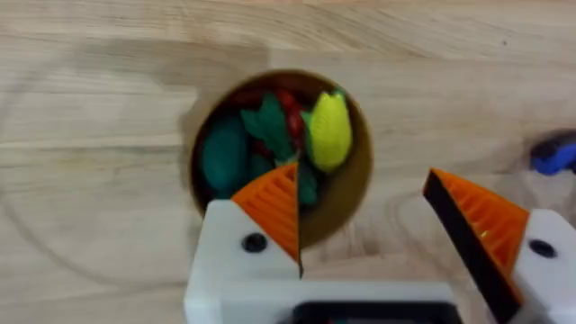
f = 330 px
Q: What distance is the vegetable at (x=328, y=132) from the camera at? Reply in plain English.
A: Measured from the camera, the vegetable at (x=328, y=132) is 22.9 cm away.
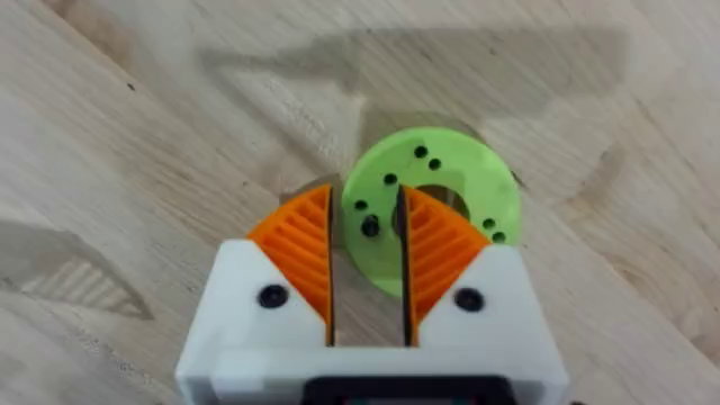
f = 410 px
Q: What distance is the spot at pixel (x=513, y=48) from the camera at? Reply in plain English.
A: Measured from the camera, the spot at pixel (x=513, y=48) is 20.3 cm away.
